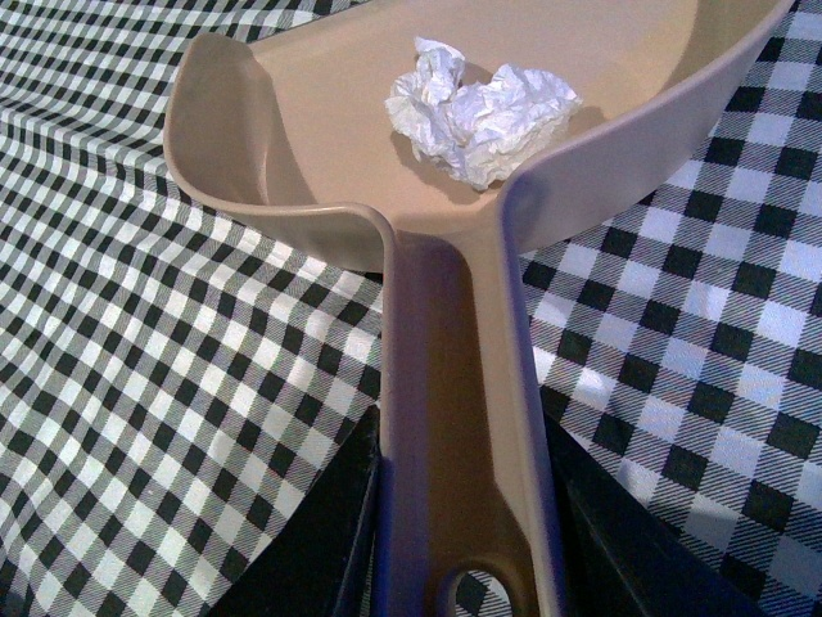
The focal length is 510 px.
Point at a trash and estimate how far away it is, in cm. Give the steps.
Position in the image: (483, 109)
Endpoints: (448, 172), (500, 67)
Span in the image = √((500 − 448)² + (172 − 67)²) = 117 px
True span ≈ 3.9 cm
Depth = focal length × true span ÷ span in the image = 510 × 3.9 ÷ 117 = 17.0 cm
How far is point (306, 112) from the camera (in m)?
0.23
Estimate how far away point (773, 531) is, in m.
0.13
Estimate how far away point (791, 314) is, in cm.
14.7
